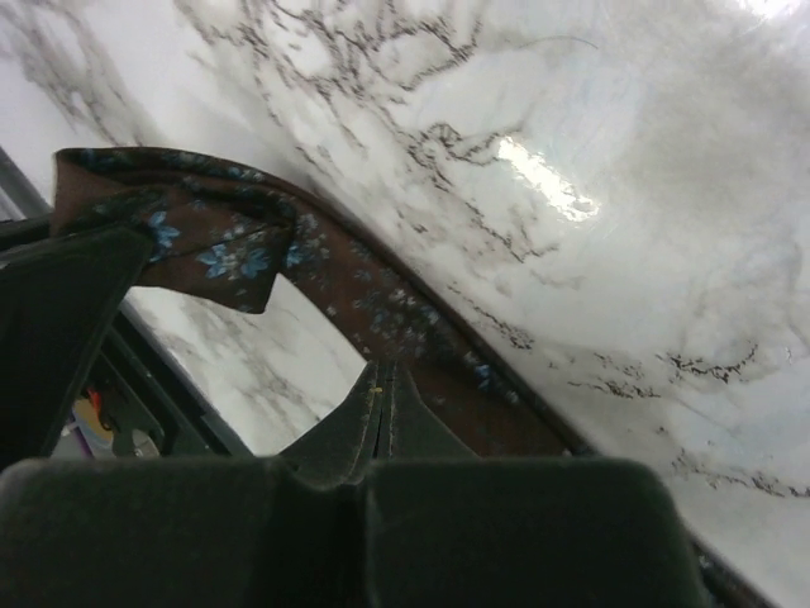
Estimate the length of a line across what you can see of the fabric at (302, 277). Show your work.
Real size ≈ 14.8 cm
Opposite edges: (56, 155), (528, 390)
Size in pixels = sqrt((528 - 56)^2 + (390 - 155)^2) = 527 px
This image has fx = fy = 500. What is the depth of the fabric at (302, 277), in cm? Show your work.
Depth = focal length * real size / size in pixels = 500 * 14.8 / 527 = 14.0 cm
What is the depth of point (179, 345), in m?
0.270
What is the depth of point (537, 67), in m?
0.119
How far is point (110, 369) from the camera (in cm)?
31.5
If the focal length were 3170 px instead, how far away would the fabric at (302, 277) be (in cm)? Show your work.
Depth = focal length * real size / size in pixels = 3170 * 14.8 / 527 = 89.0 cm
